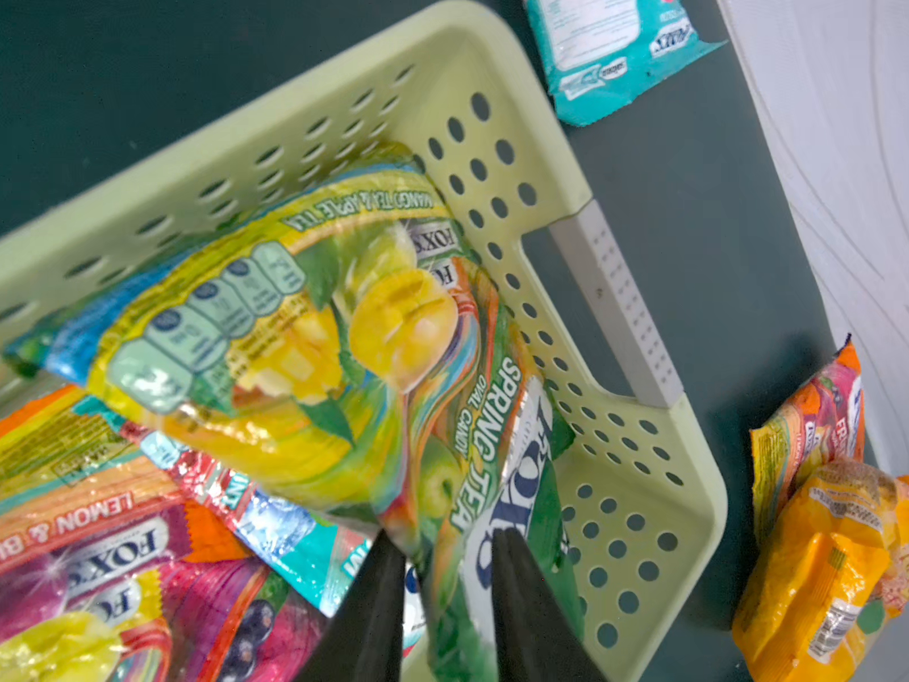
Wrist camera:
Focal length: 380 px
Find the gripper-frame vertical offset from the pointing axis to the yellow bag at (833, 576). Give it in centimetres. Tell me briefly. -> It's 16.3 cm down.
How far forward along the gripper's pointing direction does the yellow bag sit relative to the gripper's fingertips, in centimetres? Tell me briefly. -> Looks like 10.0 cm.
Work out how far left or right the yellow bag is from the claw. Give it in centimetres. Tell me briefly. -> 26.2 cm to the right or so.
